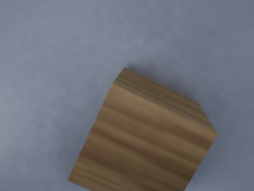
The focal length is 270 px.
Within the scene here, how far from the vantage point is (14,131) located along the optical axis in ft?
0.44

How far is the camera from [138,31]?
11.7 centimetres

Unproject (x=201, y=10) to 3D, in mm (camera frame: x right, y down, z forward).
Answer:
(32, -36, 112)

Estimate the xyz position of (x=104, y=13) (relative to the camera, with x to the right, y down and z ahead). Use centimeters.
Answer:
(-0.9, -3.5, 11.7)

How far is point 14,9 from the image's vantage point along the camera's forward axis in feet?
0.39

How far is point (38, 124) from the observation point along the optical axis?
13.2cm

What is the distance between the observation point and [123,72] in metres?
0.11

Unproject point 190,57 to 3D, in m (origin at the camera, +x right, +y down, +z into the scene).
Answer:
(0.028, -0.017, 0.117)

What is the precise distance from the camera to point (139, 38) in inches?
4.63

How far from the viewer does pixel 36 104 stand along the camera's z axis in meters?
0.13

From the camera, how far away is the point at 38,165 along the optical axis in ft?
0.45

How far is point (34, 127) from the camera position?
0.13 meters
